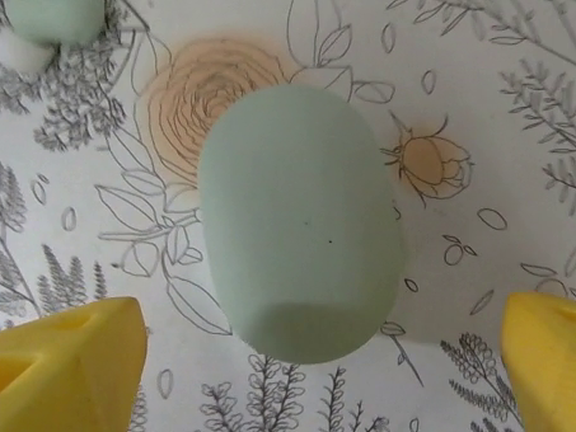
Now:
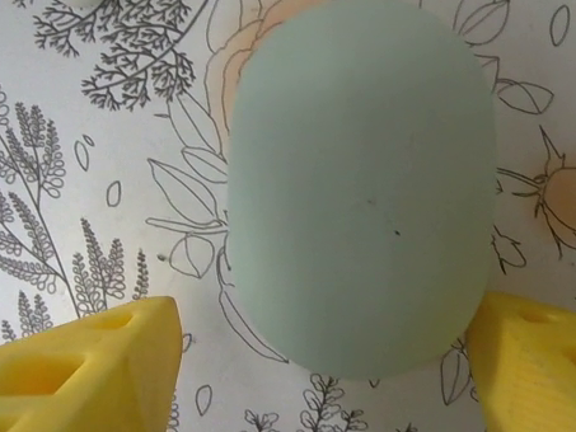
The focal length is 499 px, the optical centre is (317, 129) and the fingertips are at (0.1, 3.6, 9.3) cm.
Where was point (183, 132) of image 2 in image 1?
[122, 159]
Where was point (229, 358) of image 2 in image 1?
[182, 341]
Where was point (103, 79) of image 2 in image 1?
[52, 128]
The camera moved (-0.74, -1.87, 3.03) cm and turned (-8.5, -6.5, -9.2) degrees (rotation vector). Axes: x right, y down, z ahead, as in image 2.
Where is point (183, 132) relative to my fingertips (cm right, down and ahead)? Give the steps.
Same point in image 1: (122, 159)
Lens distortion: small
Without the rotation = (122, 159) rotated by (8.5, 6.5, 9.2) degrees = (187, 59)
Disparity in y = 59 − 132 = -73 px
Pixels from centre = 59 − 129 = -70 px
Depth = (focal length × move down − pixels from centre × move ahead) ÷ disparity = (499 × (-1.87) − (-70) × 3.03) ÷ (-73) = (-933.13 − (-212.1)) ÷ (-73) = -721.03 ÷ (-73) = 9.9 cm
Right of the camera = (x − centre x) × depth ÷ focal length = (183 − 317) × 9.9 ÷ 499 = -2.7 cm
Down from the camera = (y − centre y) × depth ÷ focal length = (132 − 129) × 9.9 ÷ 499 = 0.1 cm
Offset = (right, down, depth) − fingertips = (-2.7, 0.1, 9.9) − (0.1, 3.6, 9.3) = (-2.8, -3.5, 0.6) cm
Between the fingers? no
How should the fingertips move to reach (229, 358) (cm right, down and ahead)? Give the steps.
Same point in image 1: (182, 341)
Lens distortion: small
Without the rotation = (182, 341) rotated by (8.5, 6.5, 9.2) degrees = (222, 236)
Disparity in y = 236 − 358 = -122 px
Pixels from centre = 236 − 129 = 107 px
Depth = (focal length × move down − pixels from centre × move ahead) ÷ disparity = (499 × (-1.87) − 107 × 3.03) ÷ (-122) = (-933.13 − 324.21) ÷ (-122) = -1257.34 ÷ (-122) = 10.3 cm
Right of the camera = (x − centre x) × depth ÷ focal length = (229 − 317) × 10.3 ÷ 499 = -1.8 cm
Down from the camera = (y − centre y) × depth ÷ focal length = (358 − 129) × 10.3 ÷ 499 = 4.7 cm
Offset = (right, down, depth) − fingertips = (-1.8, 4.7, 10.3) − (0.1, 3.6, 9.3) = (-1.9, 1.1, 1.0) cm
Between the fingers? maybe
